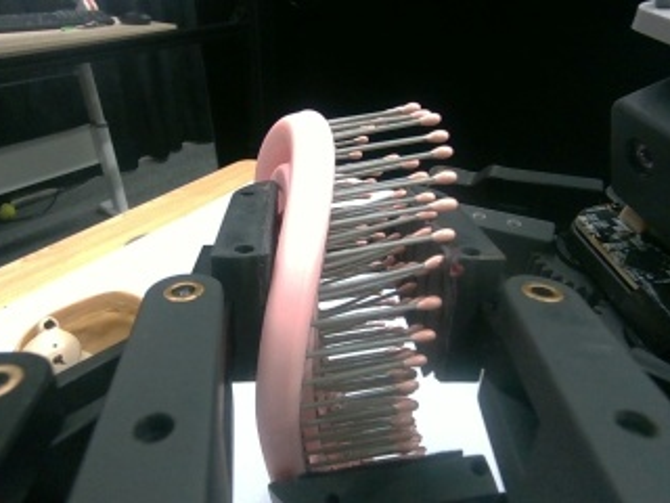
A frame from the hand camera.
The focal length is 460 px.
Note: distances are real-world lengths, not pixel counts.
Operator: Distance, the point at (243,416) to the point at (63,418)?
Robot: 0.254 m.
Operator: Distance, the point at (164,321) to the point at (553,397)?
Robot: 0.056 m.
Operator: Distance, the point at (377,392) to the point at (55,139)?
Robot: 1.855 m.
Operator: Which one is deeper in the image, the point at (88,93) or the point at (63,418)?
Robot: The point at (88,93).
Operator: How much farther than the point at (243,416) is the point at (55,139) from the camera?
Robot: 1.281 m.
